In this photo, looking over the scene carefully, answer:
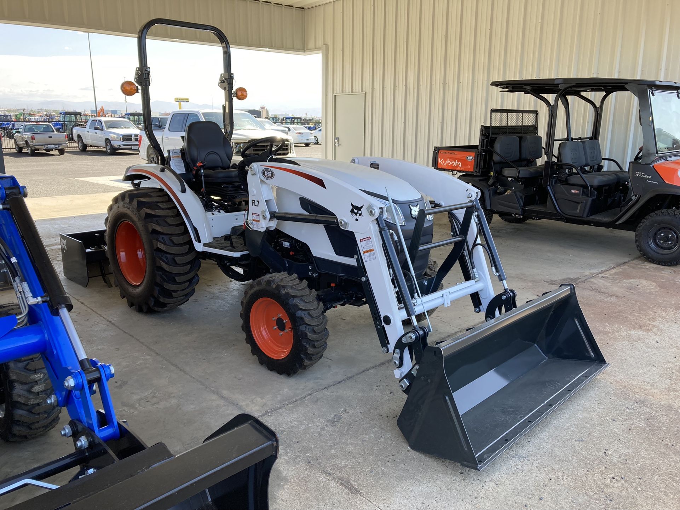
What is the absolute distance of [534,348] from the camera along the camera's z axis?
3.26 meters

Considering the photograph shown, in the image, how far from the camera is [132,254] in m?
4.64

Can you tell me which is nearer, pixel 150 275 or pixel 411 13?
pixel 150 275

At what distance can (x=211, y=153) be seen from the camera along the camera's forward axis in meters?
4.36

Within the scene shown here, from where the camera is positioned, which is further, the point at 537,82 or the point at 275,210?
the point at 537,82

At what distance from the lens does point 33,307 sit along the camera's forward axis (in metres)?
2.08

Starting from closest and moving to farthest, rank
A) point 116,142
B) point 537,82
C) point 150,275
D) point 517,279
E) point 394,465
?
1. point 394,465
2. point 150,275
3. point 517,279
4. point 537,82
5. point 116,142

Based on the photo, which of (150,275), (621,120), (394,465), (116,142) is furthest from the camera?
(116,142)

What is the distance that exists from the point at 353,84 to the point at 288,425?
33.2 feet

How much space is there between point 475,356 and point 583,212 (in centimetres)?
444

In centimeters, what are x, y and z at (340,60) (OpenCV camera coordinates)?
(0, -427, 1191)

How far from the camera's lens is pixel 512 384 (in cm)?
296

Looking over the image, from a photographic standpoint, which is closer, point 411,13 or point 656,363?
point 656,363

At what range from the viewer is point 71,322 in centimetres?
189

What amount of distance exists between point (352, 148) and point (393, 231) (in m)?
9.35

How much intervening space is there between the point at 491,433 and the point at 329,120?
35.9ft

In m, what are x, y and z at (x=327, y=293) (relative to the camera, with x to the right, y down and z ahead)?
(-0.08, 0.25, 3.47)

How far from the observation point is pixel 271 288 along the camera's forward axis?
3.21m

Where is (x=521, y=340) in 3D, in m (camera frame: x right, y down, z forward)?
(1.06, 0.50, 3.19)

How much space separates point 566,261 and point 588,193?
3.17 ft

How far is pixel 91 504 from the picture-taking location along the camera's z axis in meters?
1.36

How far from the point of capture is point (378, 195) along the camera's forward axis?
3234mm

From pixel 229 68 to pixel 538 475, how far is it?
12.6ft
